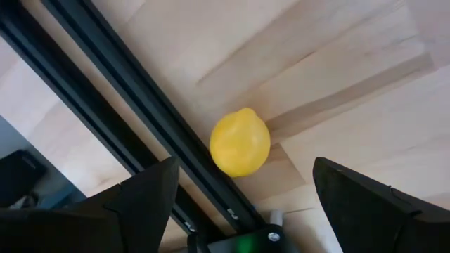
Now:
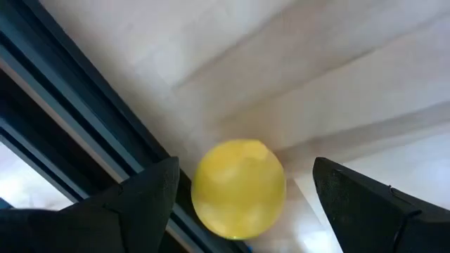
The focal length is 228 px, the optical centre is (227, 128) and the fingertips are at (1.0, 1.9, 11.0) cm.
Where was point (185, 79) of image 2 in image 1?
[204, 76]
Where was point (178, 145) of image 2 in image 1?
[200, 122]
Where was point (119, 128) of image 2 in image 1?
[162, 110]
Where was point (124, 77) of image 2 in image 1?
[165, 78]
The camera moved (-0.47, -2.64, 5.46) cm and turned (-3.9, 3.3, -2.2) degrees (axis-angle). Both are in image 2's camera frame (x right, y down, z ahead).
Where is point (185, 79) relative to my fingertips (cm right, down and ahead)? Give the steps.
In image 1: (204, 76)
Lens distortion: small
Corrected for the turn = (204, 76) rotated by (3.9, -3.3, 2.2) degrees = (192, 58)
Disparity in y = 58 - 79 = -21 px
Pixels from centre = 58 - 128 = -70 px
Depth = (focal length · move down - pixels from centre · move ahead) / disparity = (228 · (-2.64) - (-70) · 5.46) / (-21) = (-601.92 - (-382.2)) / (-21) = -219.72 / (-21) = 10.5 cm
Right of the camera = (x - centre x) · depth / focal length = (185 - 227) · 10.5 / 228 = -1.9 cm
Down from the camera = (y - centre y) · depth / focal length = (79 - 128) · 10.5 / 228 = -2.3 cm
From the fingertips = (right, down, depth) - fingertips = (-1.9, -2.3, 10.5) - (1.0, 1.9, 11.0) = (-2.9, -4.2, -0.5) cm
If I closed now, would that point be between the fingertips? no
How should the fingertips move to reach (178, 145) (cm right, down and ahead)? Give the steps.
In image 1: (200, 122)
Lens distortion: small
Corrected for the turn = (200, 122) rotated by (3.9, -3.3, 2.2) degrees = (187, 105)
Disparity in y = 105 - 145 = -40 px
Pixels from centre = 105 - 128 = -23 px
Depth = (focal length · move down - pixels from centre · move ahead) / disparity = (228 · (-2.64) - (-23) · 5.46) / (-40) = (-601.92 - (-125.58)) / (-40) = -476.34 / (-40) = 11.9 cm
Right of the camera = (x - centre x) · depth / focal length = (178 - 227) · 11.9 / 228 = -2.6 cm
Down from the camera = (y - centre y) · depth / focal length = (145 - 128) · 11.9 / 228 = 0.9 cm
From the fingertips = (right, down, depth) - fingertips = (-2.6, 0.9, 11.9) - (1.0, 1.9, 11.0) = (-3.6, -1.0, 0.9) cm
If I closed now, would that point be between the fingertips? maybe
